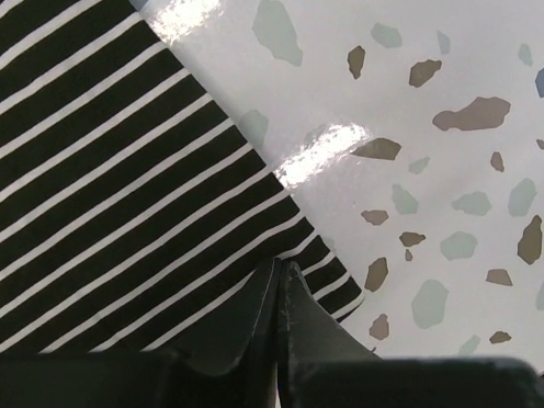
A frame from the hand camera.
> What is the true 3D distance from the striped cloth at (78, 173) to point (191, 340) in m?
0.077
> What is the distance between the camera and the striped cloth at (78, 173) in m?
0.136
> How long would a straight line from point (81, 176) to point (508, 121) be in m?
0.150
